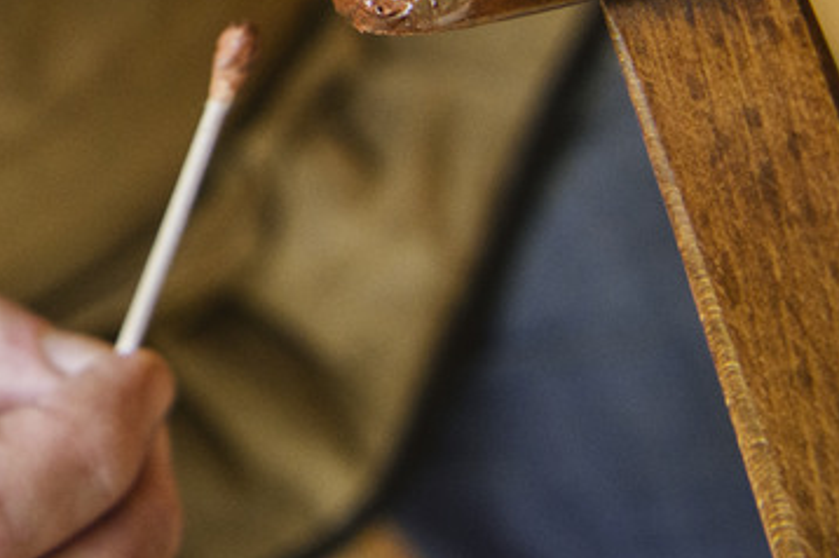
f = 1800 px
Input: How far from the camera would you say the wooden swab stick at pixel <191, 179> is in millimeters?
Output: 272 mm.
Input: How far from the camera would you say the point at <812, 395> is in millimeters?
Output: 213 mm.
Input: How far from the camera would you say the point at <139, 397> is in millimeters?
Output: 281 mm.
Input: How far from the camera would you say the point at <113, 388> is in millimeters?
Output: 277 mm.
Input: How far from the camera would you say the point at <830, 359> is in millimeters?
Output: 213 mm.
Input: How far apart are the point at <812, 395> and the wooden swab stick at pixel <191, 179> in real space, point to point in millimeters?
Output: 97 mm.
